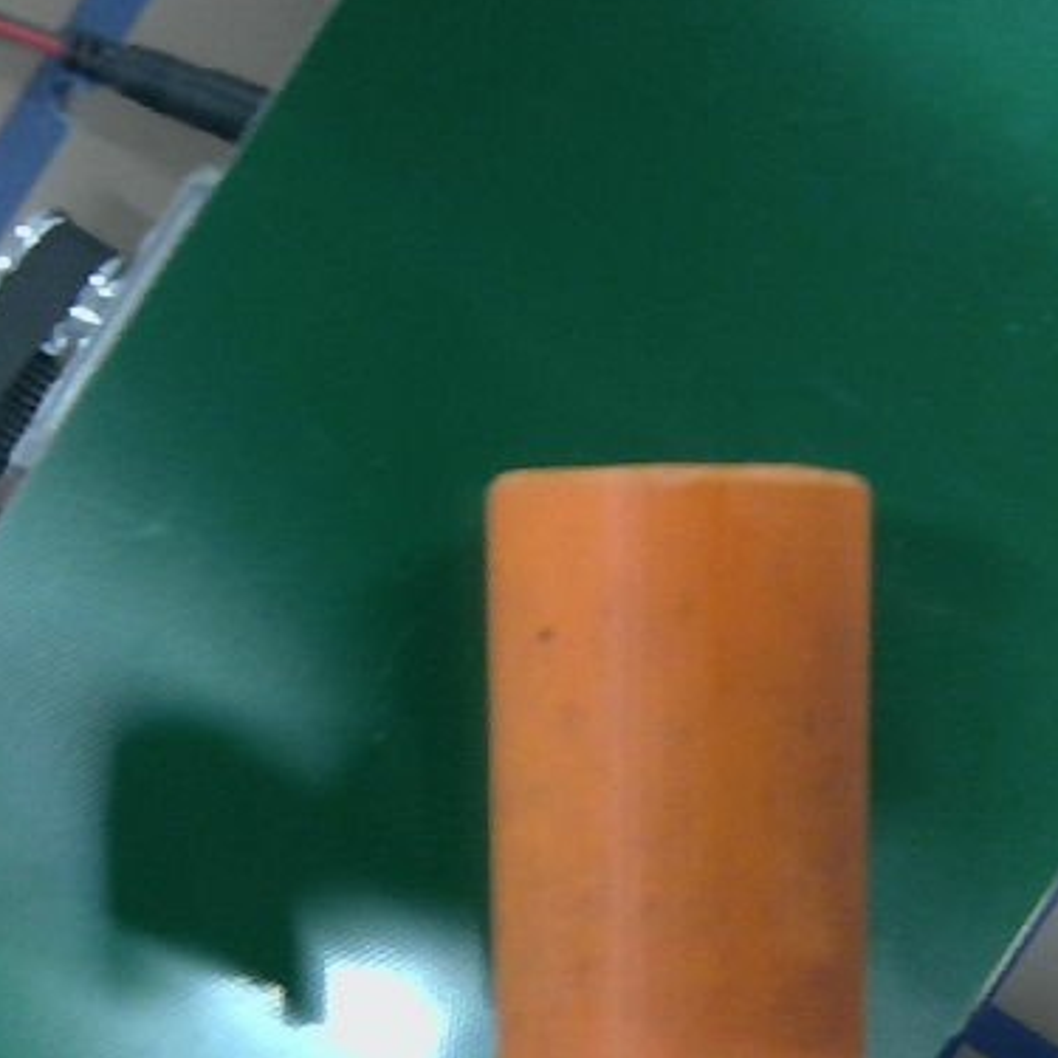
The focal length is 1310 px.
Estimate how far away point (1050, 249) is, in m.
0.178
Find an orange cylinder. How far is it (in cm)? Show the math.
Position in the image: (681, 610)
Edge pixels: (492, 832), (864, 832)
Apparent size = 864 − 492 = 372 px
Real size ≈ 4.5 cm
Distance = focal length × real size ÷ apparent size = 1310 × 4.5 ÷ 372 = 15.8 cm
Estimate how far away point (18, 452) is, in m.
0.171
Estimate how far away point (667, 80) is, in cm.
17.1
